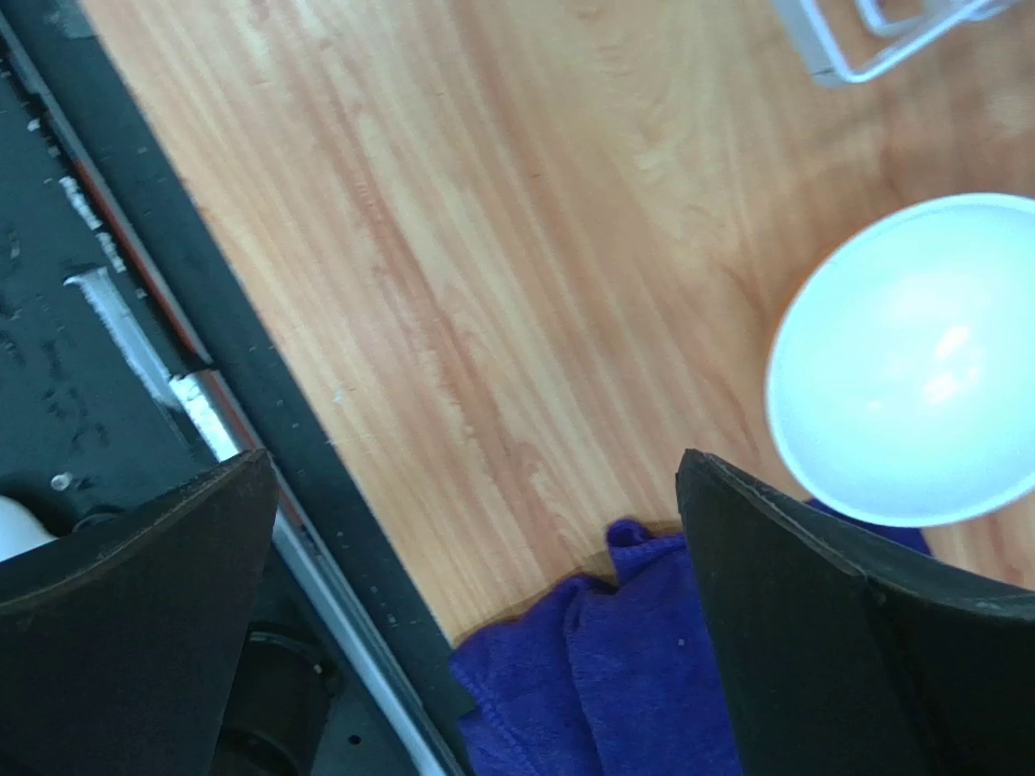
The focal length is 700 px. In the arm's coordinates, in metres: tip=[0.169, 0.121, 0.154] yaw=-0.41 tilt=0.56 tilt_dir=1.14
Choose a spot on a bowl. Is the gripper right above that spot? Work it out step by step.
Bowl: pixel (953, 341)
Going straight down, the gripper lands at: (475, 316)
Error right in the picture ≈ 0.187 m
Error up in the picture ≈ -0.008 m
Picture right, in the arm's axes = (cos(yaw), sin(yaw)) = (cos(-0.41), sin(-0.41)) = (0.917, -0.399)
Picture up, in the arm's axes = (-sin(yaw), cos(yaw)) = (0.399, 0.917)
Move = error right × picture right + error up × picture up = 0.187 × (0.917, -0.399) + (-0.008) × (0.399, 0.917) = (0.168, -0.082) m
New position = tip + move = (0.169, 0.121) + (0.168, -0.082) = (0.337, 0.039) m
Length of the move = √(0.168² + (-0.082)²) = 0.187 m
Lined up (within 0.02 m)? 0.187 ≥ 0.02, so no
